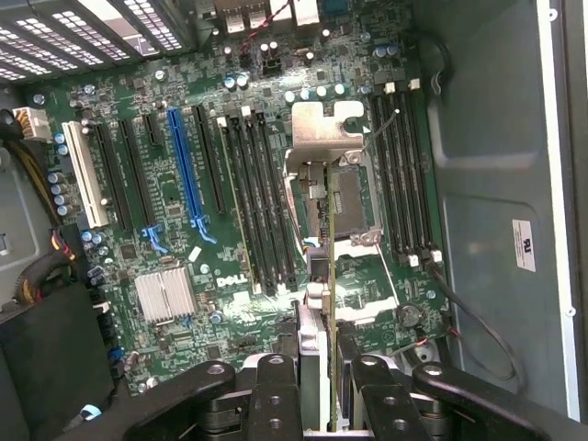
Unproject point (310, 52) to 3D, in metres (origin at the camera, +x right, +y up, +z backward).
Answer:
(0.014, 0.137, -0.287)

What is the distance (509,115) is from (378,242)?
0.14m

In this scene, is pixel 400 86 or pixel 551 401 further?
pixel 400 86

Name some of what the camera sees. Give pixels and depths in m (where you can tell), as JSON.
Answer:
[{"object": "CPU socket", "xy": [336, 193]}, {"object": "gpu", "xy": [315, 358], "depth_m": 0.123}]

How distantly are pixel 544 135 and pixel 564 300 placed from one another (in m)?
0.08

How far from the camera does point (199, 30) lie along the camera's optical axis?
282 mm

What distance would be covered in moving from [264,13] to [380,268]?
230 mm

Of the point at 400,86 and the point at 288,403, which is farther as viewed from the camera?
the point at 400,86

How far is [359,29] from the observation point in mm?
293

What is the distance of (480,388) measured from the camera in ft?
0.31

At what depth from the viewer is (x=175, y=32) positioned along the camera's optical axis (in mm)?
250

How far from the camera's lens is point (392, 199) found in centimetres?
31.2

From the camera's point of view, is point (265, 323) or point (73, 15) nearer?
point (73, 15)

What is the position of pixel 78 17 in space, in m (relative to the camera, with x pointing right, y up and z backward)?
(-0.123, 0.119, -0.205)

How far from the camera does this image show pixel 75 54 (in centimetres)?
25.2

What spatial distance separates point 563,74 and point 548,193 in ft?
0.17

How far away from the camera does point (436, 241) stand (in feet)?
1.05

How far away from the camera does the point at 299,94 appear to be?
297 mm
